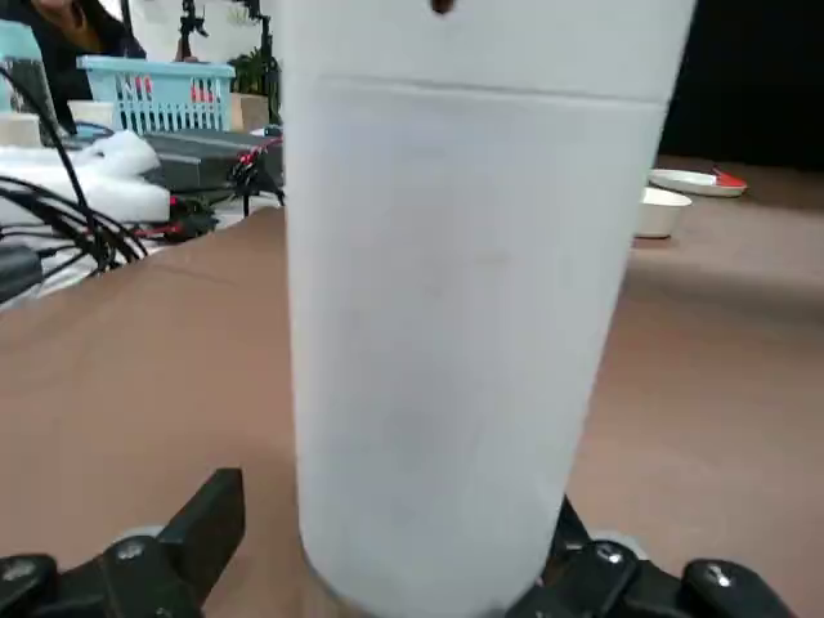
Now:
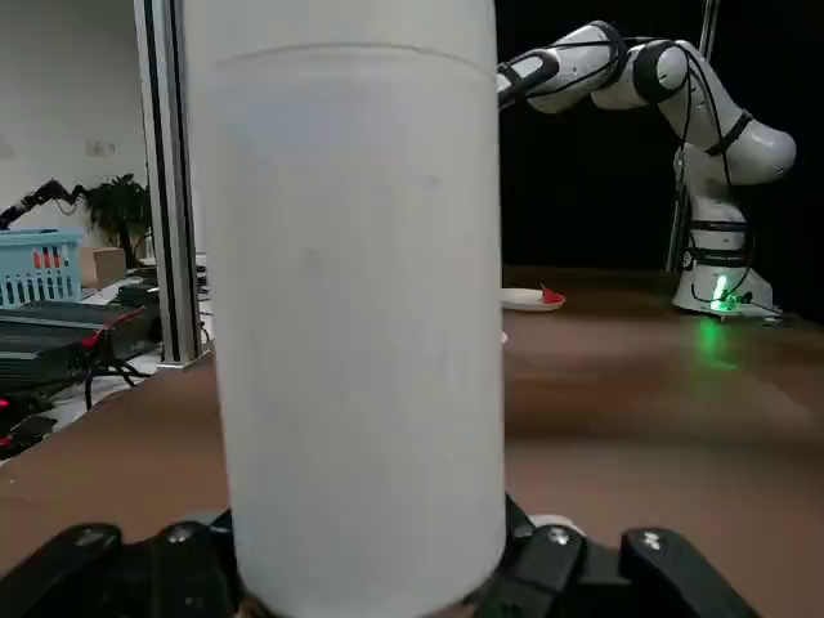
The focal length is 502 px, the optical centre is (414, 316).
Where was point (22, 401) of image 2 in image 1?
[187, 203]
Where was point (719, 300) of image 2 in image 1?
out of view
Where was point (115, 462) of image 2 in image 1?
[274, 258]
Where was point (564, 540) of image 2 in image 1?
on the gripper
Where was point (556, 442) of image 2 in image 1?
[758, 308]
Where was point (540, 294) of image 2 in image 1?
[713, 178]
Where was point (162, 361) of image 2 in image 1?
hidden
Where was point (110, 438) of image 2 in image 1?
[267, 240]
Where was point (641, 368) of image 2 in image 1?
out of view
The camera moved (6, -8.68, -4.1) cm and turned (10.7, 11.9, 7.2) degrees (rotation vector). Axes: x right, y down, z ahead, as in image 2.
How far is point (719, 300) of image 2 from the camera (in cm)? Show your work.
In image 1: out of view, so can't triangulate
Depth ≈ 108.3 cm
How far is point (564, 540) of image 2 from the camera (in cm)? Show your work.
In image 1: it moves with the camera, so can't triangulate
Depth ≈ 10.1 cm
